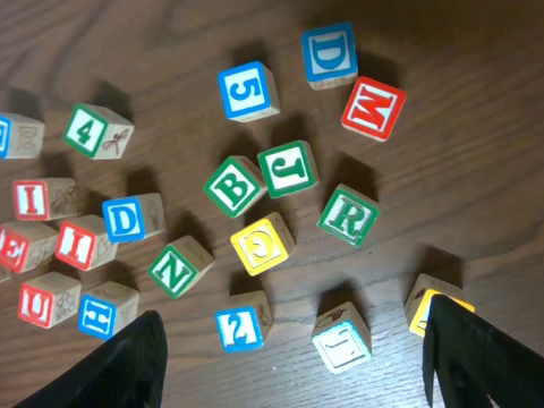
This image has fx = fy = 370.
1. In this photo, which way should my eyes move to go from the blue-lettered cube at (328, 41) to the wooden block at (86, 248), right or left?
Left
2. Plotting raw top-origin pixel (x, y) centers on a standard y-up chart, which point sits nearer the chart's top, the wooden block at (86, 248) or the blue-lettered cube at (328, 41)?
The wooden block
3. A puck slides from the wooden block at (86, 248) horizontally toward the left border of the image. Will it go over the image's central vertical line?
No
